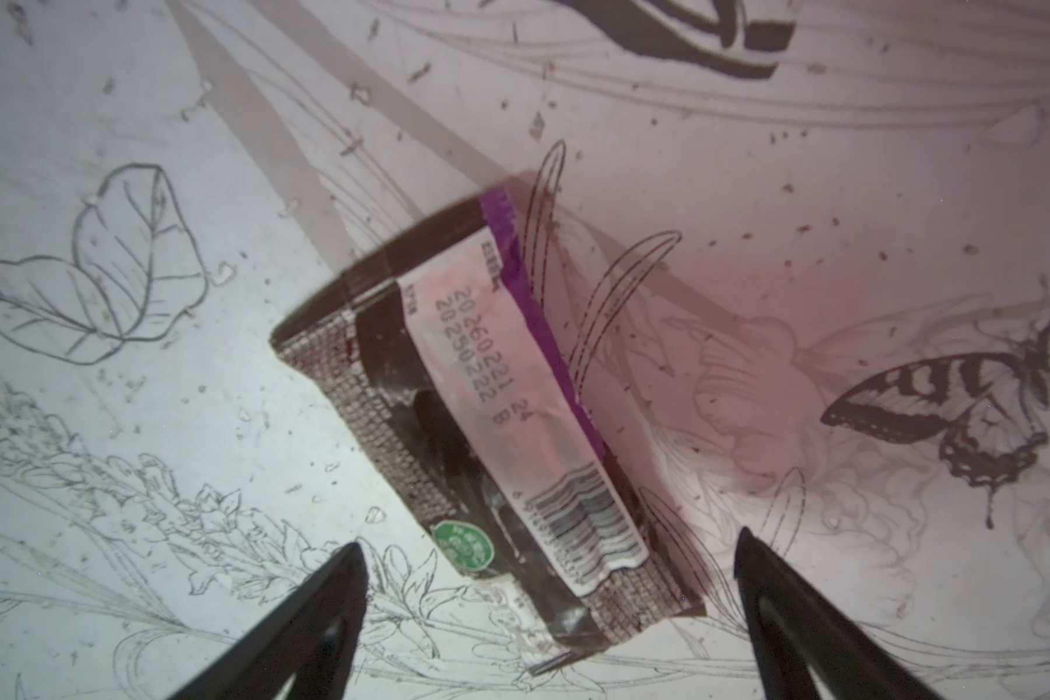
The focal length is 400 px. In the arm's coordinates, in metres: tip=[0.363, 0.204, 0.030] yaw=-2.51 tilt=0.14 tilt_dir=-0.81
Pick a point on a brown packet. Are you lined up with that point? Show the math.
Brown packet: at (573, 589)
Going straight down, the gripper lands at: (545, 563)
Gap right in the picture ~ 0.007 m
Gap up in the picture ~ -0.009 m
Picture right, in the arm's axes = (cos(yaw), sin(yaw)) = (cos(-2.51), sin(-2.51)) = (-0.807, -0.590)
Picture up, in the arm's axes = (-sin(yaw), cos(yaw)) = (0.590, -0.807)
Move = gap right * picture right + gap up * picture up = 0.007 * (-0.807, -0.590) + (-0.009) * (0.590, -0.807) = (-0.011, 0.003) m
New position = tip + move = (0.363, 0.204) + (-0.011, 0.003) = (0.352, 0.207) m
Distance to move = sqrt((-0.011)**2 + 0.003**2) = 0.011 m
Lined up (within 0.02 m)? 0.011 < 0.02, so yes
